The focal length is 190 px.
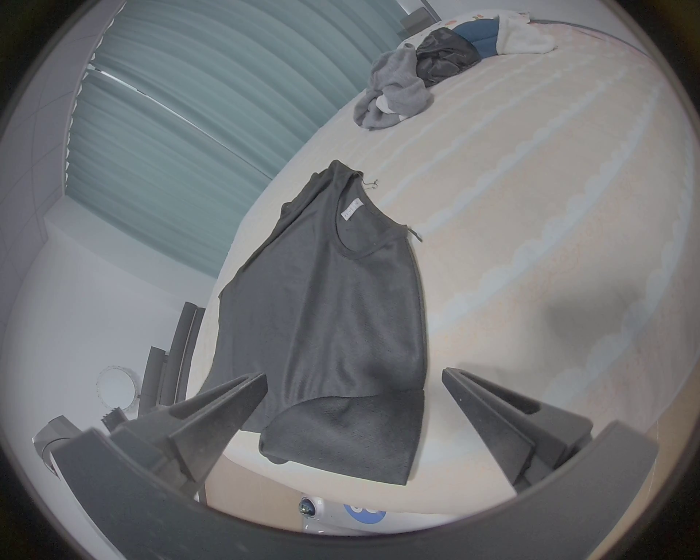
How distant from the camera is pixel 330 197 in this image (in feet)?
1.007

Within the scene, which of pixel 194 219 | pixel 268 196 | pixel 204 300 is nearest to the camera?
pixel 268 196

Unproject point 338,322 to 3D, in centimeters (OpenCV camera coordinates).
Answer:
(-1.1, 3.9, 17.5)

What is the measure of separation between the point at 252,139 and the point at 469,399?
1770mm

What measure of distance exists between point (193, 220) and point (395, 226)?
2.245 m

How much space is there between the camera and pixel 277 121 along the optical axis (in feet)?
3.560

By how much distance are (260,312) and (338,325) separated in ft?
0.653

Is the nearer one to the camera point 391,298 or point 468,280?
point 468,280

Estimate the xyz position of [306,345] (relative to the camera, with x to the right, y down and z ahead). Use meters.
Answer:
(-0.046, 0.069, 0.191)

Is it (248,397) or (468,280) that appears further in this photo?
(468,280)

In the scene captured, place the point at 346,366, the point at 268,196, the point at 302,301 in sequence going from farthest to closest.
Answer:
the point at 268,196 > the point at 302,301 > the point at 346,366

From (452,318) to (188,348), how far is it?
248.4 cm

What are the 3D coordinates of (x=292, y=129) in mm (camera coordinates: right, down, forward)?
(-432, -1145, 1155)

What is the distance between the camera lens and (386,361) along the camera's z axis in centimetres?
12.6

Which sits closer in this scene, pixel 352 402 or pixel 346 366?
pixel 352 402

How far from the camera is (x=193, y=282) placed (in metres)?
1.960

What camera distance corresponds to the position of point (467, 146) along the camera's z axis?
0.513ft

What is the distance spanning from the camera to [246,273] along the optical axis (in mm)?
470

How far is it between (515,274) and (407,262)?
8.1 cm

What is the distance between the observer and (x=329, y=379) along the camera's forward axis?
0.487 feet

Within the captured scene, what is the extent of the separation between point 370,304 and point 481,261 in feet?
0.304

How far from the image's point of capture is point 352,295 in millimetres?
181

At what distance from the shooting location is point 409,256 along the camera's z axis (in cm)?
15.1
